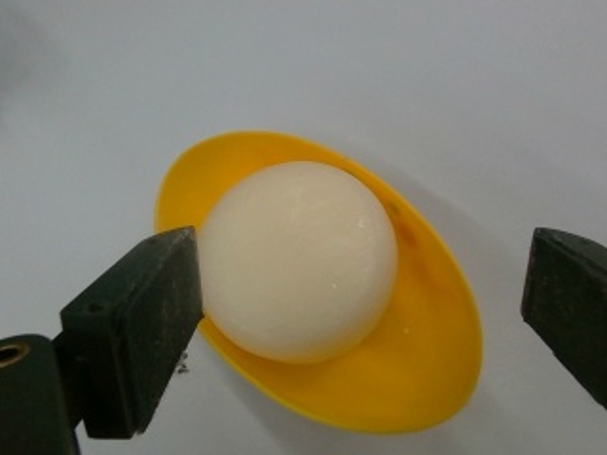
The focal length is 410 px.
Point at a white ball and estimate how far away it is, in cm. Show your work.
Position in the image: (298, 245)
Edges: (298, 162), (298, 361)
Size in the image = 361 - 162 = 199 px
Real size ≈ 6.4 cm
Distance from the camera = focal length * real size / size in the image = 410 * 6.4 / 199 = 13.2 cm
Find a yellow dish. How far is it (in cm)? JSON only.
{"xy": [395, 385], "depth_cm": 13.3}
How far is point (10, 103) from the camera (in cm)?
27.8
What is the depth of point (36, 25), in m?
0.314
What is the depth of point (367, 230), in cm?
12.6
